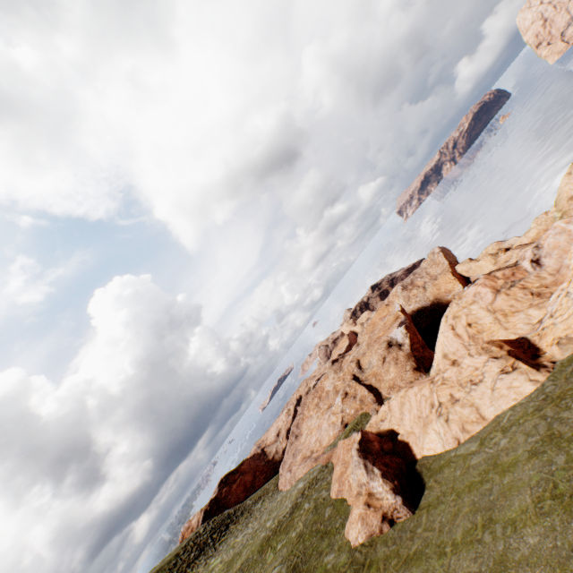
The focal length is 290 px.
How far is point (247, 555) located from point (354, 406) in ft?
70.8

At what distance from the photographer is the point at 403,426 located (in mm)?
25703

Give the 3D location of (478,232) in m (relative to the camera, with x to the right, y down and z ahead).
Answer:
(51.40, -14.50, 76.69)

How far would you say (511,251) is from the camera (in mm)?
37656

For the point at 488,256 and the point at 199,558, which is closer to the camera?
the point at 199,558

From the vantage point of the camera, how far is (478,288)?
1058 inches

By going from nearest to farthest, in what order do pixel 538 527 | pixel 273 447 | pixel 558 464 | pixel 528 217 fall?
pixel 538 527 < pixel 558 464 < pixel 528 217 < pixel 273 447

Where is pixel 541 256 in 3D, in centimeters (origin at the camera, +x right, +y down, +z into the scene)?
(2162, -255, 2431)

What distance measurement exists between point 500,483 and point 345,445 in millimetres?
19703

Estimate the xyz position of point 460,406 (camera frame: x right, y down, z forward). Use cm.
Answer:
(1189, 822, 1956)

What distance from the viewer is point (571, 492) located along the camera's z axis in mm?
8953

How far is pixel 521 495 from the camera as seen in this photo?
10.6 metres

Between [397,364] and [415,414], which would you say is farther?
[397,364]

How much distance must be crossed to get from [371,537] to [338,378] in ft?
117

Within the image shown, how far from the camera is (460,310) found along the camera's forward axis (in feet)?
89.0

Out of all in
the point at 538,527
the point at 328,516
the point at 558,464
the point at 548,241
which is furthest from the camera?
the point at 548,241

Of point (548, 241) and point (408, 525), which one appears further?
point (548, 241)

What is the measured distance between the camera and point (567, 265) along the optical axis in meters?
22.2

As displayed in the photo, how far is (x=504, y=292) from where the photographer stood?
2472 centimetres

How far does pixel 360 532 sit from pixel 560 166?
79.2 m

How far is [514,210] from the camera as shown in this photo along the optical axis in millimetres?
65812

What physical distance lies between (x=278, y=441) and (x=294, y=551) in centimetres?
5555

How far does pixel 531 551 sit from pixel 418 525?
788 centimetres
